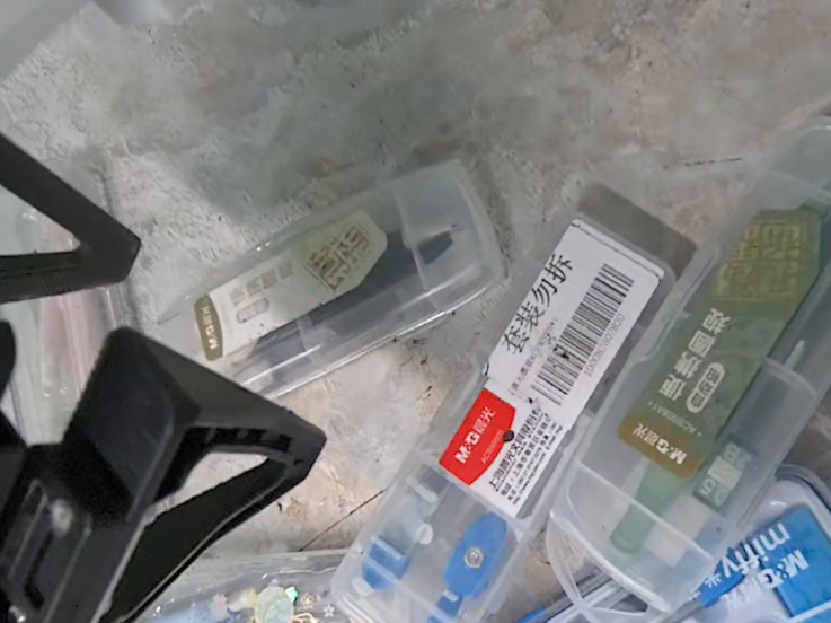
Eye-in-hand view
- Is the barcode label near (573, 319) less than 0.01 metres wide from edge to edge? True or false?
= False
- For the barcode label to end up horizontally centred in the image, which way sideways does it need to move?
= left
